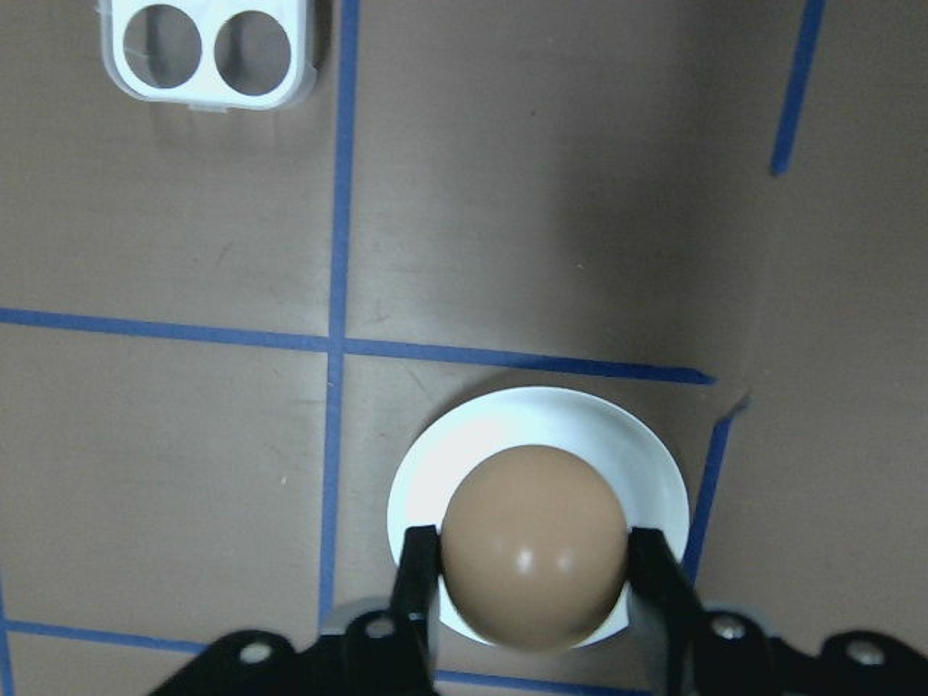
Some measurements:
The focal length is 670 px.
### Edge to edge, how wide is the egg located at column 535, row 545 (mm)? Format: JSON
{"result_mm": 39}

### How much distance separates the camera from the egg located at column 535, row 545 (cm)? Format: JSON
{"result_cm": 13.5}

